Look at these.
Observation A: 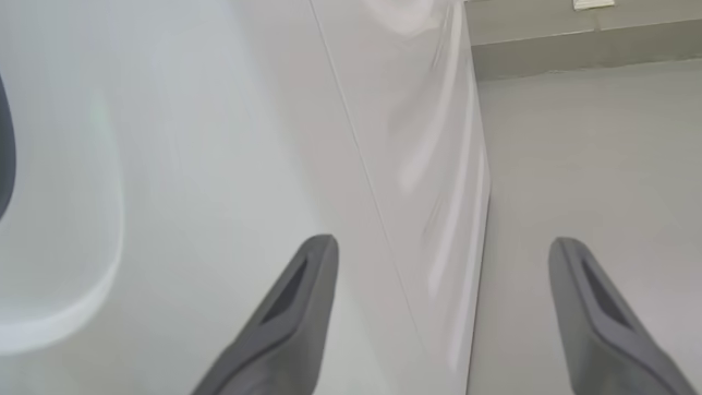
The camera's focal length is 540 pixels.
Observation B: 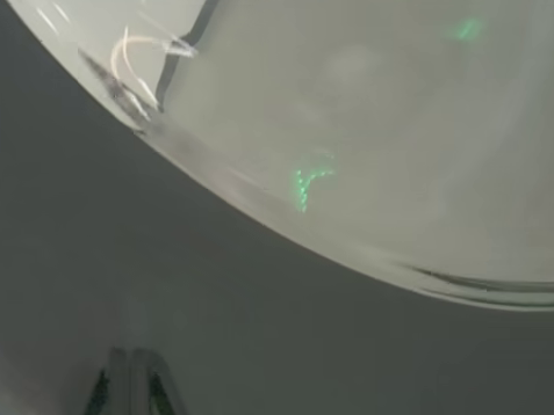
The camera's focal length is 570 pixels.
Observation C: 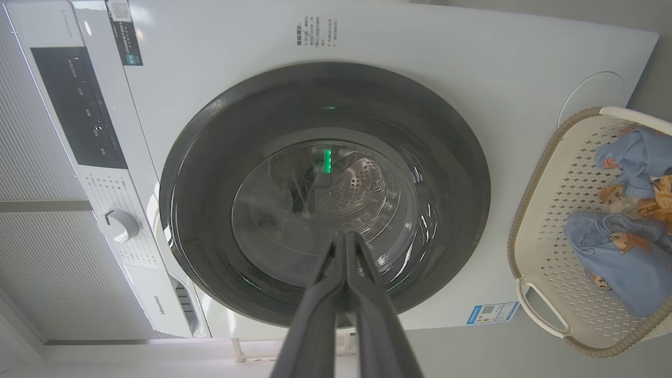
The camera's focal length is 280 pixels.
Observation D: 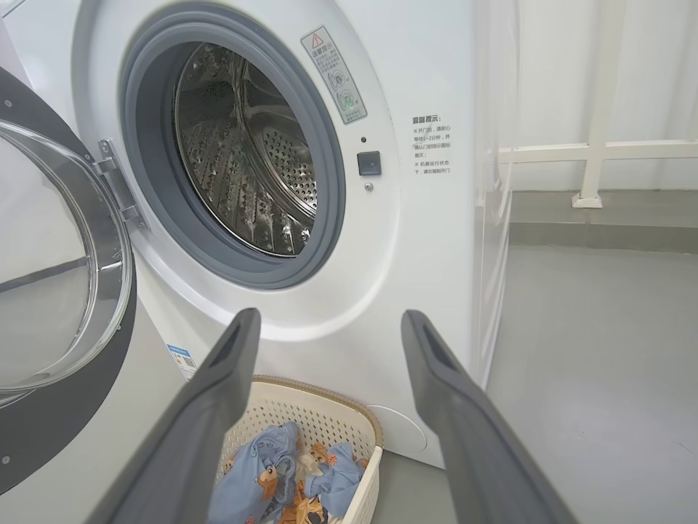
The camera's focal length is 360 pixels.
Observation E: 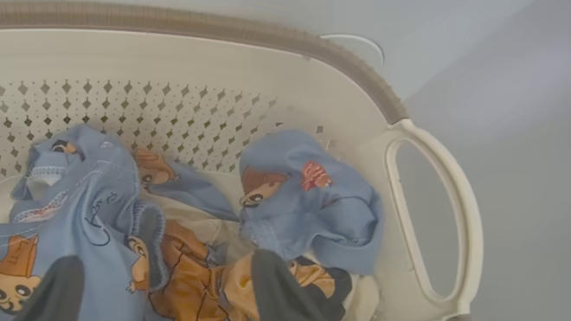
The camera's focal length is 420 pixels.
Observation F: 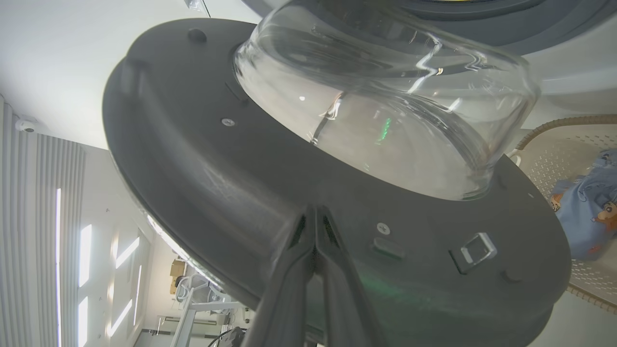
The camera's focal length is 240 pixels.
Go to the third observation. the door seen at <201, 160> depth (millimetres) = 352
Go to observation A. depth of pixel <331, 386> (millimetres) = 316
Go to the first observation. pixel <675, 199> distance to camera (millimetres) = 626
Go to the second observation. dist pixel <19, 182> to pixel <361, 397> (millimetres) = 93
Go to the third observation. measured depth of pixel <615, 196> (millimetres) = 432
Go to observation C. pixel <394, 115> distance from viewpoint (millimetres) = 352
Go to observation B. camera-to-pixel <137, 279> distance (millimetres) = 120
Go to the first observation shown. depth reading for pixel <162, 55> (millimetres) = 201
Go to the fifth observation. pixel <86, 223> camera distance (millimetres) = 204
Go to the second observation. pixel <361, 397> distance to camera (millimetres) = 137
